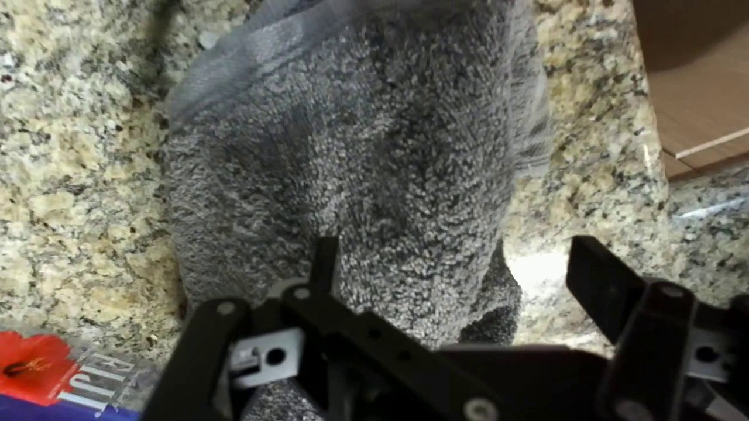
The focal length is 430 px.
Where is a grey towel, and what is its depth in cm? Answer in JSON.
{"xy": [360, 116], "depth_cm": 16.8}
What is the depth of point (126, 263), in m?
0.285
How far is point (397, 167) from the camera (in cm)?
16.5
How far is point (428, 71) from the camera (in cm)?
16.1
